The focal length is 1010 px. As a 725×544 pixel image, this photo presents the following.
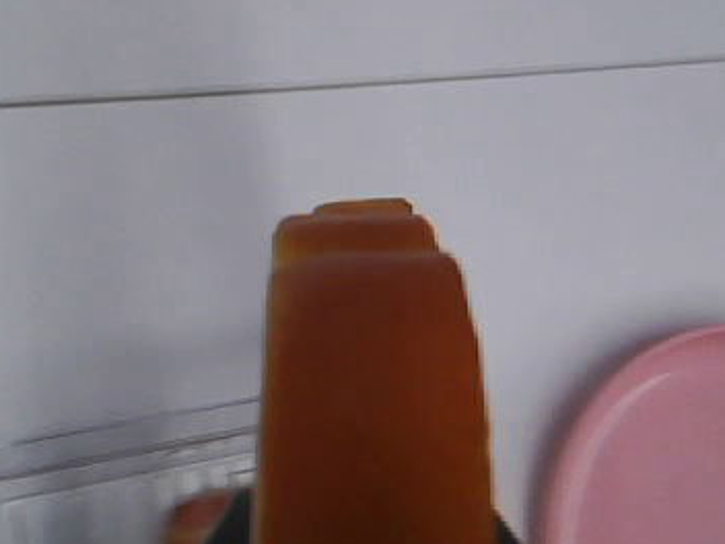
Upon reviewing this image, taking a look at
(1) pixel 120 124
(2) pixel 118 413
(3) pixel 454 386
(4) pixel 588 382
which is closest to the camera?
(3) pixel 454 386

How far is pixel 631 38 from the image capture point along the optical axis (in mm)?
519

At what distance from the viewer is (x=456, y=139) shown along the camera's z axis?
0.479 m

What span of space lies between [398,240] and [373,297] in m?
0.021

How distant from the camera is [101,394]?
16.07 inches

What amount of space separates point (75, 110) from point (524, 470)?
0.819 ft

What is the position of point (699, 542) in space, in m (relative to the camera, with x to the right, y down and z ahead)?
(0.152, 0.122, 0.460)

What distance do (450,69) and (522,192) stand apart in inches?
2.69

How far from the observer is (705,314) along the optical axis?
0.495 metres

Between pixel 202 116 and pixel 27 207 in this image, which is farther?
pixel 202 116

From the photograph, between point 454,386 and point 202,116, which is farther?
point 202,116

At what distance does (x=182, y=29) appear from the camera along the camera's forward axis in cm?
45.5

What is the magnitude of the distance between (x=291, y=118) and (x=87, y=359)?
140 millimetres

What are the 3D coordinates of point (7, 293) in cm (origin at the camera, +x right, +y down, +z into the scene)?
(-14.2, 0.9, 40.7)

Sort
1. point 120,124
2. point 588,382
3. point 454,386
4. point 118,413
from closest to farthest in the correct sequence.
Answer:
point 454,386 → point 118,413 → point 120,124 → point 588,382

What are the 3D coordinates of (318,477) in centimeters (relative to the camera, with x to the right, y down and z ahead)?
(-0.3, 1.6, 7.9)

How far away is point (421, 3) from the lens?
19.34 inches

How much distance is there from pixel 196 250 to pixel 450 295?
0.356 metres

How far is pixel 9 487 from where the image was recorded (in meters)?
0.390

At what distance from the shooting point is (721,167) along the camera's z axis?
516 mm

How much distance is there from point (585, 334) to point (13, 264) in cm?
25.5

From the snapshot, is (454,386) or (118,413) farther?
(118,413)

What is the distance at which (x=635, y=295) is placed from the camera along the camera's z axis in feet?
1.595
